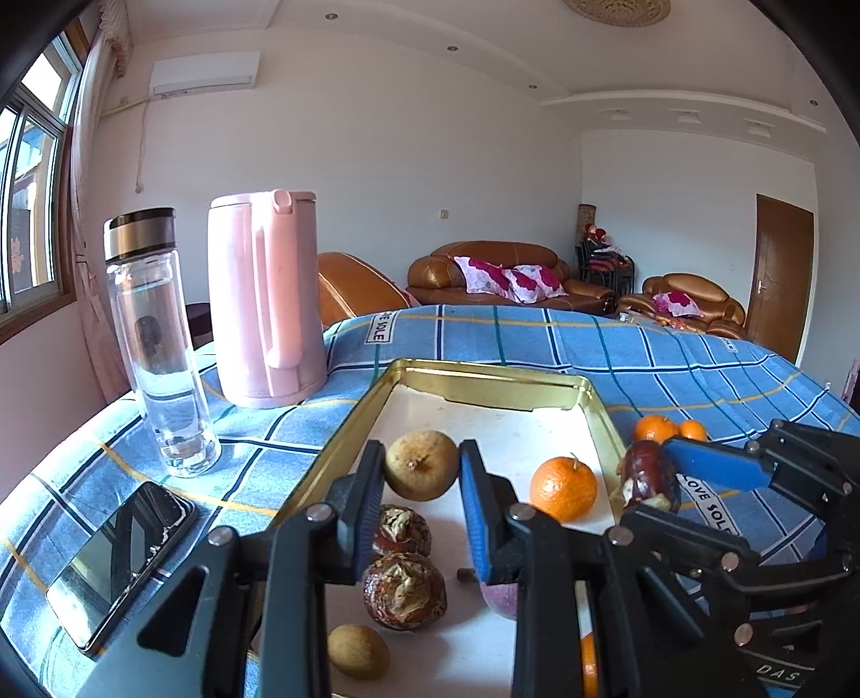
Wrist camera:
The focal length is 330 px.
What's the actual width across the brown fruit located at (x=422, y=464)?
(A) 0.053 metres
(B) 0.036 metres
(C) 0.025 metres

C

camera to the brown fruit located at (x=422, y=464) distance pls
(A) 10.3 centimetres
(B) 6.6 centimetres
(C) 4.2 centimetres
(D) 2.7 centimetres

A

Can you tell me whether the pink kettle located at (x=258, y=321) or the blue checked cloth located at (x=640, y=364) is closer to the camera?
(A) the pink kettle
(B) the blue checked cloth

A

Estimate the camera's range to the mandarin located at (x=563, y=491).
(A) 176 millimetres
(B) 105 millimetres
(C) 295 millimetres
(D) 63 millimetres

A

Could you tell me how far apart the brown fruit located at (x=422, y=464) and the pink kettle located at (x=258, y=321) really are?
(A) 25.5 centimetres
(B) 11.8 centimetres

A

